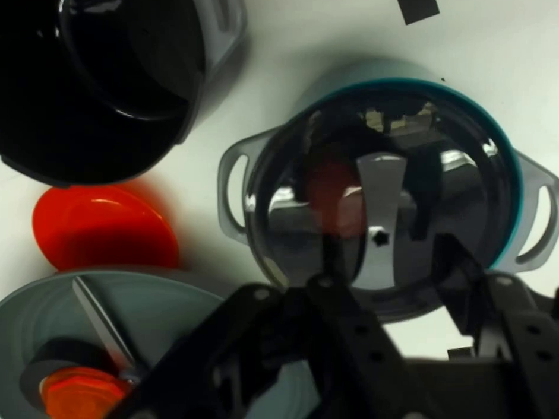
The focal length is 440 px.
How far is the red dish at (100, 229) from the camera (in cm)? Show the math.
Actual size ≈ 9.1 cm
Edge pixels: (32, 228), (171, 225)
Apparent size = √((171 - 32)² + (228 - 225)²) = 139 px
Distance from the camera = focal length · actual size / apparent size = 440 · 9.1 / 139 = 28.8 cm
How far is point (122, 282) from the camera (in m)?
0.287
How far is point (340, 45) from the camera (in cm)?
23.2
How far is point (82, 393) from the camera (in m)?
0.308
